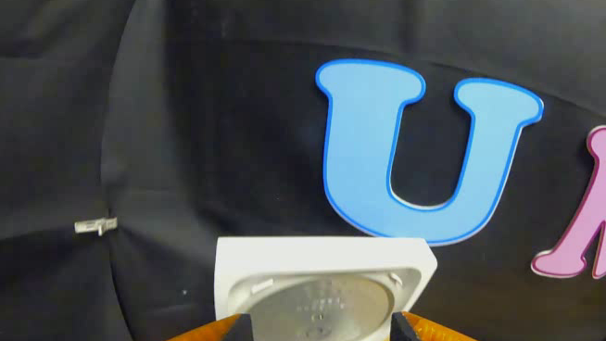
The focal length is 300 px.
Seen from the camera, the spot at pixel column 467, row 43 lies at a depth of 342 millimetres.
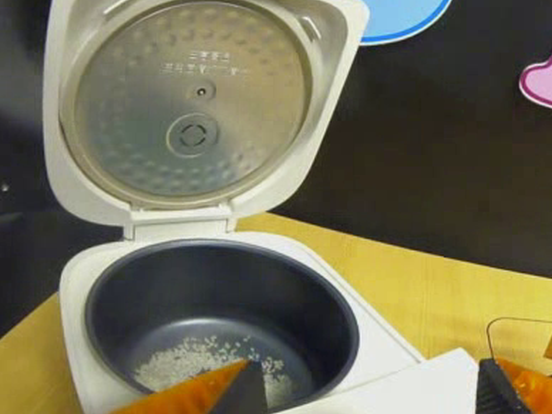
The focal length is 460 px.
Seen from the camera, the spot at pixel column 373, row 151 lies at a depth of 597 millimetres.
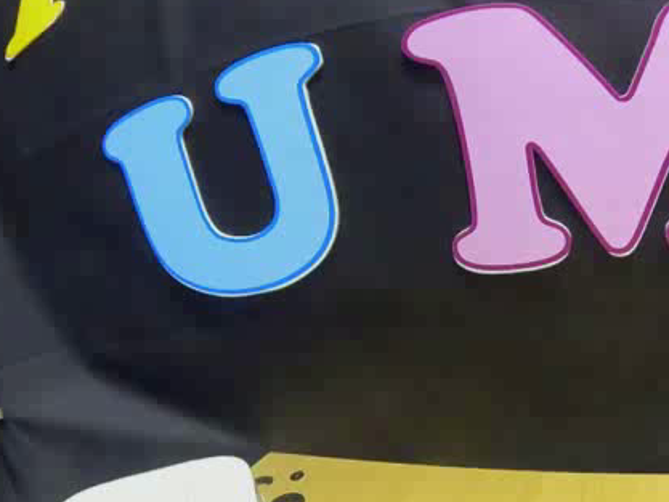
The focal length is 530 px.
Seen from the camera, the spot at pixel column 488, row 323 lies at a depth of 536 millimetres.
